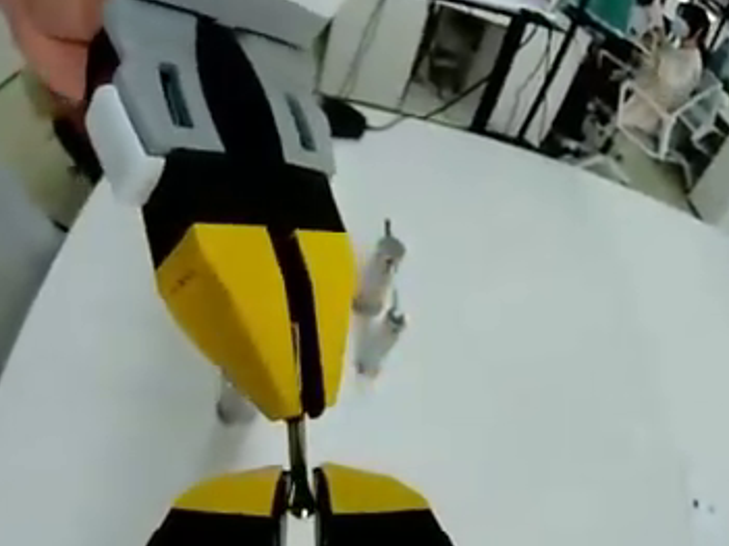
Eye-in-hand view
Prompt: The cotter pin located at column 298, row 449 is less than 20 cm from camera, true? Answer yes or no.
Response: yes

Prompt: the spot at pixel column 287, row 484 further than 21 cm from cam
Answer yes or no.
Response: no

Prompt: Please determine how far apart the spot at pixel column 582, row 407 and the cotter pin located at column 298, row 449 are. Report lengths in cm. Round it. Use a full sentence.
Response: Measured point to point, the spot at pixel column 582, row 407 and the cotter pin located at column 298, row 449 are 31 cm apart.

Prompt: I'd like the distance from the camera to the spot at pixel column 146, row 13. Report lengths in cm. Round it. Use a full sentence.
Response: From the lens, the spot at pixel column 146, row 13 is about 10 cm away.

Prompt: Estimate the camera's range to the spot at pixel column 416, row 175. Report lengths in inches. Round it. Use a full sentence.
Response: The spot at pixel column 416, row 175 is at a depth of 18 in.

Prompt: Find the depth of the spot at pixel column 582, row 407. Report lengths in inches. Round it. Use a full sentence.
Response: Measured from the camera, the spot at pixel column 582, row 407 is 13 in away.

